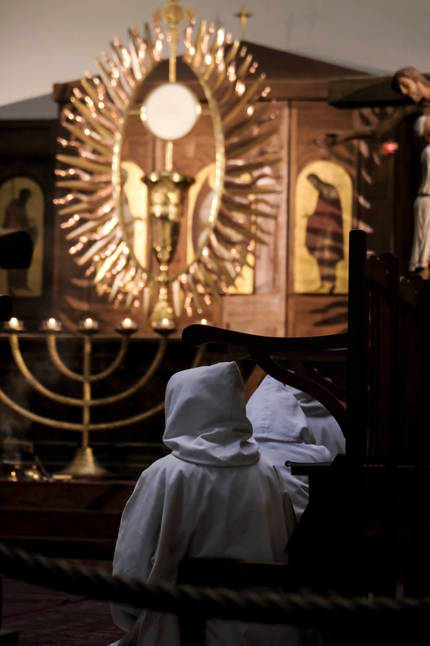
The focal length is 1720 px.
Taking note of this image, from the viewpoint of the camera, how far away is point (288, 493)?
174 inches

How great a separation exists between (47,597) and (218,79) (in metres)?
6.07

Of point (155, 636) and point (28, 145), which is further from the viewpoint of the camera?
point (28, 145)

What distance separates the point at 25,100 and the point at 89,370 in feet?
14.7

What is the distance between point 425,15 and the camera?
1317cm

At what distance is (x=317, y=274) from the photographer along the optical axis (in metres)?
12.7

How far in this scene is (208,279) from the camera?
1227 centimetres

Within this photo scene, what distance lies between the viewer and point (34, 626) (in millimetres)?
5965

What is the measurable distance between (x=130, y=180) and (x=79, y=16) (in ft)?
6.25

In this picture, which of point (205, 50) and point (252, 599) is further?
point (205, 50)

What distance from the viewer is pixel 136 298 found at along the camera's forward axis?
12.8 meters

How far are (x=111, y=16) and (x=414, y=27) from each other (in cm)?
252

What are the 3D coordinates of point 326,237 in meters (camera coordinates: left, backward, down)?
(-0.82, -12.72, -0.63)

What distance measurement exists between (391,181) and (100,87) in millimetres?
2269

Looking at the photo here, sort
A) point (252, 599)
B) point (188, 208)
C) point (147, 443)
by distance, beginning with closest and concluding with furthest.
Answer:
point (252, 599) → point (147, 443) → point (188, 208)

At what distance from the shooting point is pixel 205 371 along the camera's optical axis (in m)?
4.16

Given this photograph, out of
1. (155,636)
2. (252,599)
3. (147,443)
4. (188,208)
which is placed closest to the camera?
(252,599)

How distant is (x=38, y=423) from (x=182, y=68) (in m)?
3.57

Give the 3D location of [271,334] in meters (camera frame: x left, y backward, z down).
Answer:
(-0.40, -12.30, 0.08)

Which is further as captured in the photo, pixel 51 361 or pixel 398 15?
pixel 398 15

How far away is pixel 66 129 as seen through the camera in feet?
43.2

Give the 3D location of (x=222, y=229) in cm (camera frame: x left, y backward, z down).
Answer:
(-5, -1240, -68)

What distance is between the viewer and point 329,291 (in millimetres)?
12695
